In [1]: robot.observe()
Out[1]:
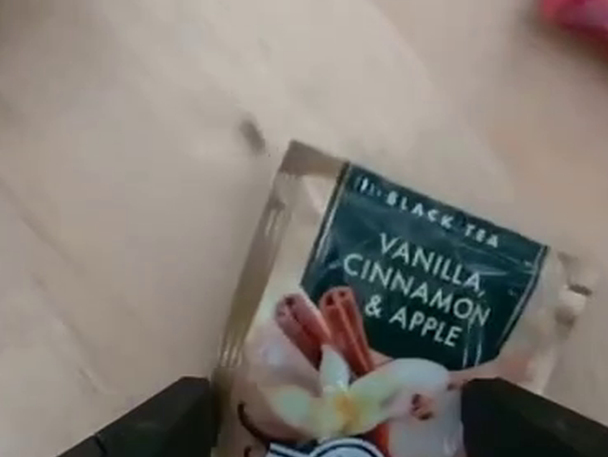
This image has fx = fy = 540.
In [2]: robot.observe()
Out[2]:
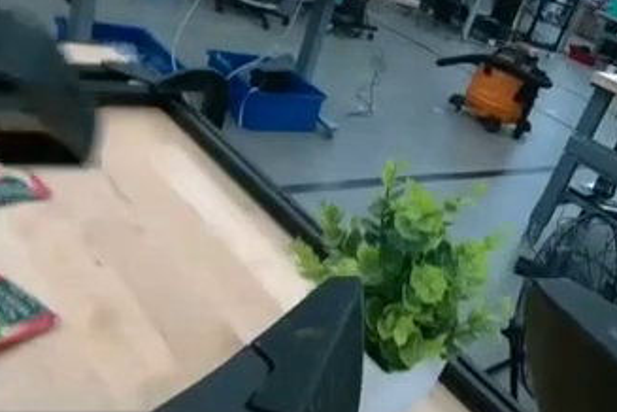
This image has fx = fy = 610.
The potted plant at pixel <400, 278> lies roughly 20.3 centimetres from the fingertips.
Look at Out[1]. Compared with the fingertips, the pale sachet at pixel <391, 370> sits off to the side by 0.9 centimetres right.
